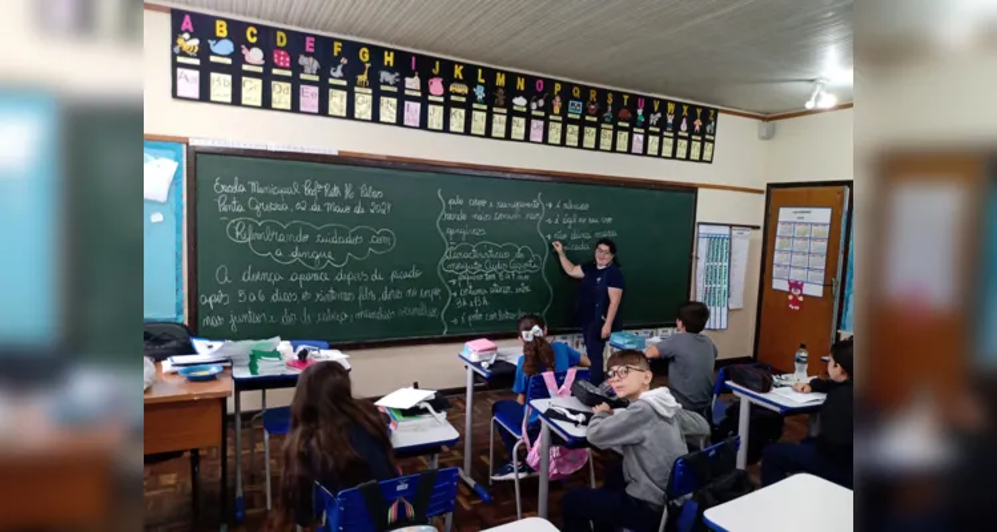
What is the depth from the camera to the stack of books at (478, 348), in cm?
318.9
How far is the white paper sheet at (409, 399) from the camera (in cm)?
233.8
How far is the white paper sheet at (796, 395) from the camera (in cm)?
289.8
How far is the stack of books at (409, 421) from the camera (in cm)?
222.9
